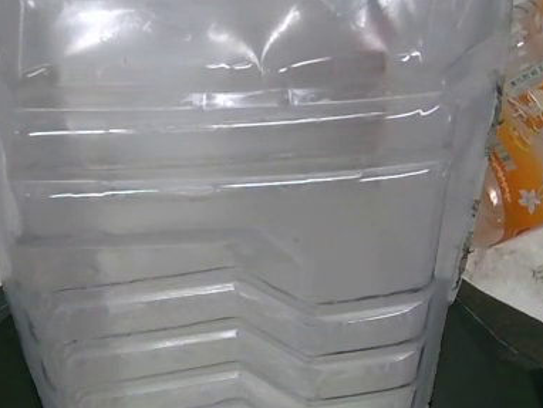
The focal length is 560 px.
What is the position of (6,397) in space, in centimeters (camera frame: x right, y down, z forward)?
(-4.6, 3.4, 9.7)

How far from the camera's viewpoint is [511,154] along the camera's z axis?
0.926 feet

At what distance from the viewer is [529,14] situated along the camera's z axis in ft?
1.066

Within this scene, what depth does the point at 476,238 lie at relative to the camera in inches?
12.40

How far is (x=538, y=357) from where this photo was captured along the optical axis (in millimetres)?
77

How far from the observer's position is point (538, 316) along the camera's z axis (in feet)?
1.113

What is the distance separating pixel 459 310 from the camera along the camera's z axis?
0.335ft

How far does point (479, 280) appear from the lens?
34.3cm

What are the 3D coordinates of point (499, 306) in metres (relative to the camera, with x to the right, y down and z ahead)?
(0.041, 0.019, 0.101)

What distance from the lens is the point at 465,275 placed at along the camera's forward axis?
34.3 cm

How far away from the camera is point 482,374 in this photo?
0.301ft
